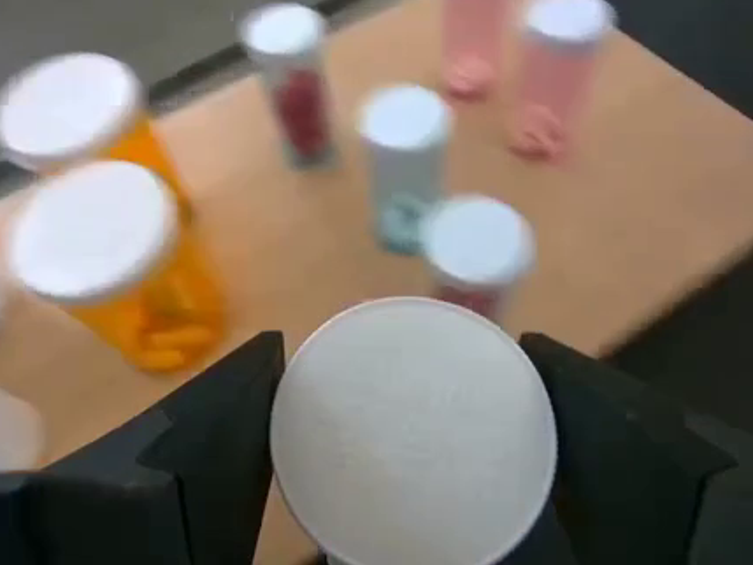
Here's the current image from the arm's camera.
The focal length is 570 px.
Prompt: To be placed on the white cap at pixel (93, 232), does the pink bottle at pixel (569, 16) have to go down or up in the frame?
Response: down

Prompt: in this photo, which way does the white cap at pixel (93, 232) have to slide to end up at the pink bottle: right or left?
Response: right

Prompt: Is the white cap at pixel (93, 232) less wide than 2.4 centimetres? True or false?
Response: false

